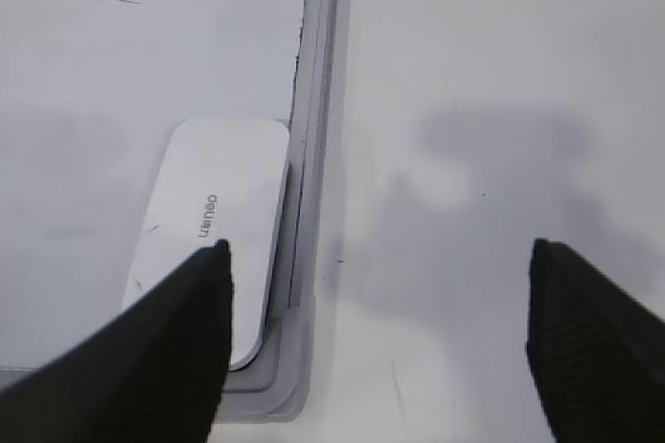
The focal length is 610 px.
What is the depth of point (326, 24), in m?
0.411
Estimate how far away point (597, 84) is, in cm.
40.2
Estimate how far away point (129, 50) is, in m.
0.394
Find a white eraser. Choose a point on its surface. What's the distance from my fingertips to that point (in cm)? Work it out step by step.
Where the fingertips would meet: at (378, 284), depth ≈ 12.1 cm
White eraser: at (221, 178), depth ≈ 30.6 cm
Forward = object depth - fingertip depth = 30.6 - 12.1 = 18.5 cm
Right of the fingertips ≈ -8.0 cm
Down from the fingertips ≈ -1.4 cm
Distance = √(forward² + right² + down²) = √(18.5² + (-8.0)² + (-1.4)²) = 20.2 cm
